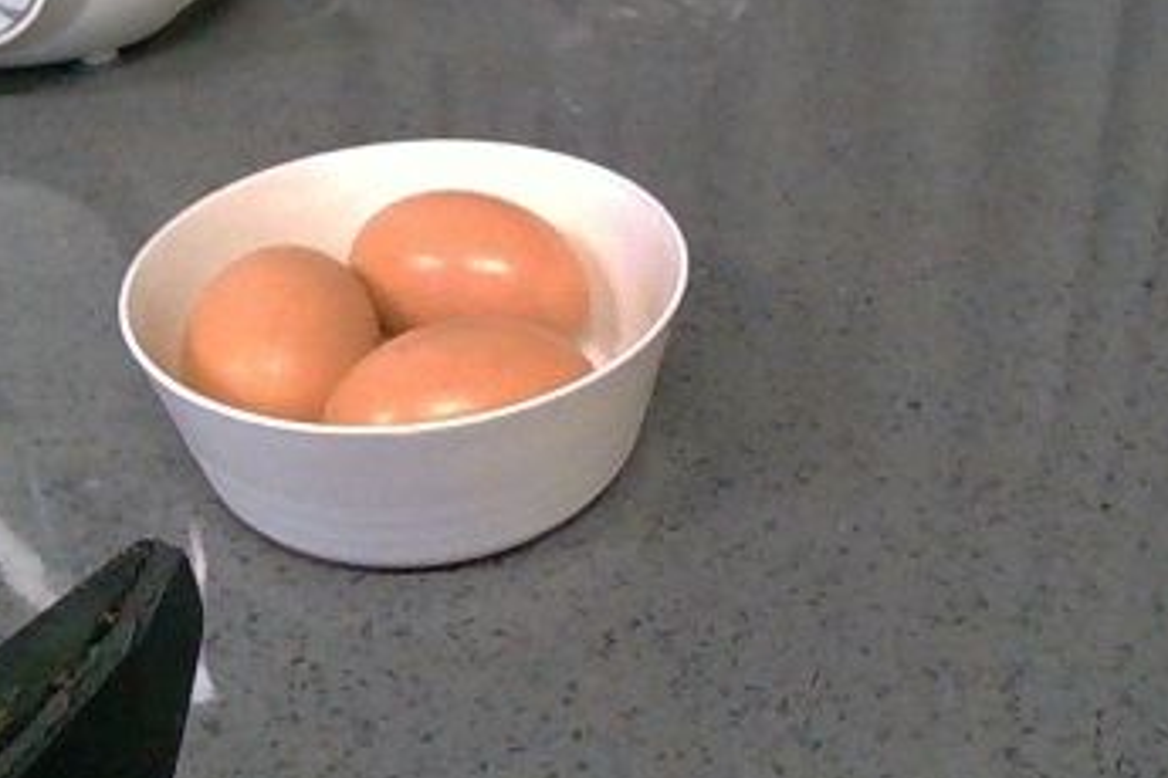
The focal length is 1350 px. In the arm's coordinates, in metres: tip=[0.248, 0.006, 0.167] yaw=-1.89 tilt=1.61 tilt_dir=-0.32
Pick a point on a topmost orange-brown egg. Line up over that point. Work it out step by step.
Topmost orange-brown egg: at (455, 252)
Going straight down, the gripper lands: below the image
Gap right in the image ≈ -0.046 m
Gap up in the image ≈ 0.191 m
Image right, in the arm's axes = (cos(yaw), sin(yaw)) = (cos(-1.89), sin(-1.89)) = (-0.314, -0.949)
Image up, in the arm's axes = (-sin(yaw), cos(yaw)) = (0.949, -0.314)
Move = gap right × image right + gap up × image up = -0.046 × (-0.314, -0.949) + 0.191 × (0.949, -0.314) = (0.196, -0.016) m
Target = tip + move = (0.248, 0.006) + (0.196, -0.016) = (0.444, -0.010) m
Distance to move = √(0.196² + (-0.016)²) = 0.197 m
Already lined up (within 0.02 m)? 0.197 ≥ 0.02, so no
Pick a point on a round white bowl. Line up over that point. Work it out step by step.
Round white bowl: at (462, 488)
Going straight down, the gripper lands: below the image
Gap right in the image ≈ -0.039 m
Gap up in the image ≈ 0.123 m
Image right, in the arm's axes = (cos(yaw), sin(yaw)) = (cos(-1.89), sin(-1.89)) = (-0.314, -0.949)
Image up, in the arm's axes = (-sin(yaw), cos(yaw)) = (0.949, -0.314)
Move = gap right × image right + gap up × image up = -0.039 × (-0.314, -0.949) + 0.123 × (0.949, -0.314) = (0.129, -0.002) m
Target = tip + move = (0.248, 0.006) + (0.129, -0.002) = (0.377, 0.004) m
Distance to move = √(0.129² + (-0.002)²) = 0.129 m
Already lined up (within 0.02 m)? 0.129 ≥ 0.02, so no
